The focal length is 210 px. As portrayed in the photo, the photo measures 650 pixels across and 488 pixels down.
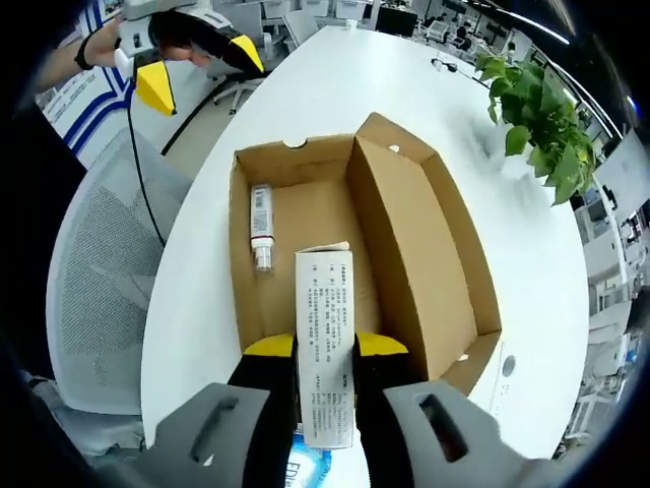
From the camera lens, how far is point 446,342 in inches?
6.97

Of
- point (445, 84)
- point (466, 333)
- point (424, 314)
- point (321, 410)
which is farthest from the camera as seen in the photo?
point (445, 84)

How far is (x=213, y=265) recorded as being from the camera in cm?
26.3

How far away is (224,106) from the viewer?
5.062ft

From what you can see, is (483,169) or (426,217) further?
(483,169)

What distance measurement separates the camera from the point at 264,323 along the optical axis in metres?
0.235

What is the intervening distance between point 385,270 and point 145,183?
37.1 centimetres

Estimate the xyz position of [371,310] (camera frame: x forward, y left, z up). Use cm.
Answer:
(25.0, -5.5, -8.7)

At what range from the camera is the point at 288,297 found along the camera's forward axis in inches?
9.85

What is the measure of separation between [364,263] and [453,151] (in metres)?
0.340

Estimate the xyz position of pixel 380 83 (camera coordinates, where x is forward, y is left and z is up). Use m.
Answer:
(0.476, -0.154, 0.444)

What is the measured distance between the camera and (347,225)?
292 millimetres

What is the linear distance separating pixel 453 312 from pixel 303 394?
196 millimetres

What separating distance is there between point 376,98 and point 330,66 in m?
0.232

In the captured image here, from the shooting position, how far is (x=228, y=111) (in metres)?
1.507

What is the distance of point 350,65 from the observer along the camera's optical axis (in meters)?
0.522

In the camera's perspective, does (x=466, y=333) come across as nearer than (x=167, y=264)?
Yes

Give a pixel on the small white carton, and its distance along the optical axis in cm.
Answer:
(325, 355), 9.2 cm
